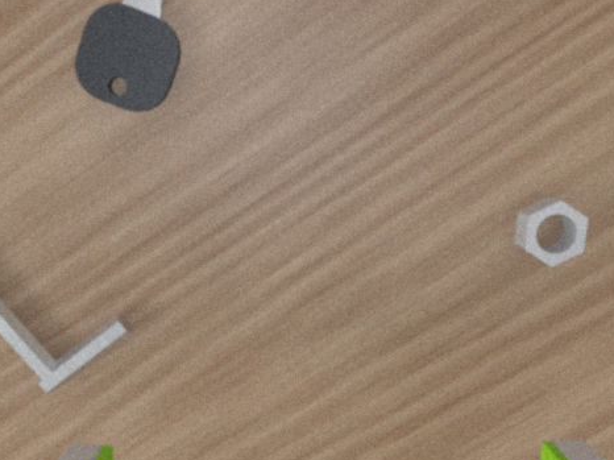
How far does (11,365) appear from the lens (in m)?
0.15

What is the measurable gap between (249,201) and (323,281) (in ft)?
0.08

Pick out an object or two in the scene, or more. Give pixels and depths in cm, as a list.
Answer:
- nut (568, 236): 14.9 cm

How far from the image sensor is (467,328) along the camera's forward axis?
0.16m

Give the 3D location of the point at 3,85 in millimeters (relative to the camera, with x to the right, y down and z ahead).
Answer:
(-67, -32, 141)

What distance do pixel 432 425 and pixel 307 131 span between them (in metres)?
0.08

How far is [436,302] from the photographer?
0.15 metres

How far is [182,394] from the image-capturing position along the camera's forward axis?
156mm

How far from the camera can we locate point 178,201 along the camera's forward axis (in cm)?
14.7

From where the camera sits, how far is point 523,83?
14.6 cm

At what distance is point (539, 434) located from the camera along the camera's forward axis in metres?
0.16

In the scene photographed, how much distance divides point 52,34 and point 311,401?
0.10 meters

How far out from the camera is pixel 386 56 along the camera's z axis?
143 millimetres

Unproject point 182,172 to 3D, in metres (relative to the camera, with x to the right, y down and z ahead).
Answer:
(-0.028, -0.013, 0.146)

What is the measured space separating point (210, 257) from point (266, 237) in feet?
0.05
